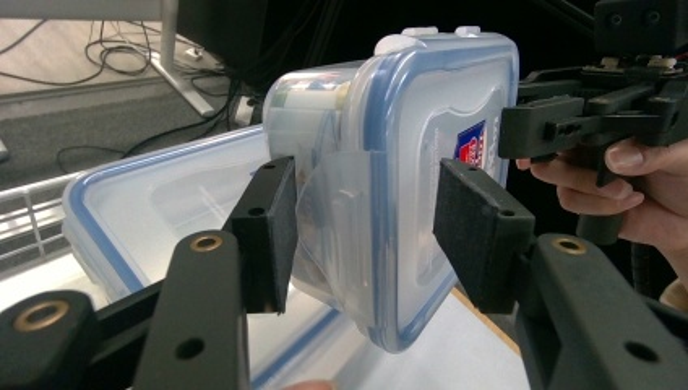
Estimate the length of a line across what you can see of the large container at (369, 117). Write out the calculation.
True span ~ 11.0 cm
Edges: (391, 36), (391, 351)
Span in the image = 351 - 36 = 315 px
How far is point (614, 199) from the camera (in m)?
0.213
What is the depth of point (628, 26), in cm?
20.1
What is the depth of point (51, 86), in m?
1.437
